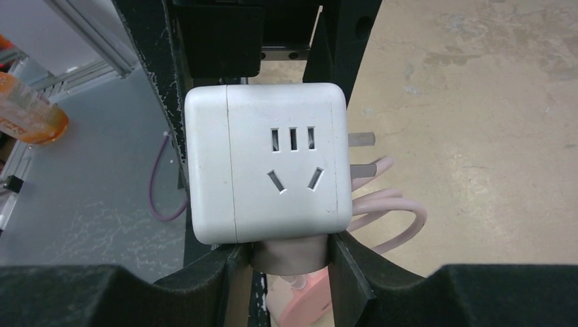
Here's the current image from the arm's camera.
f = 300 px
The photo places the plug at a depth of 10.2 cm.
The lateral shift required before the jaws line up with the plug is 0.7 cm left.
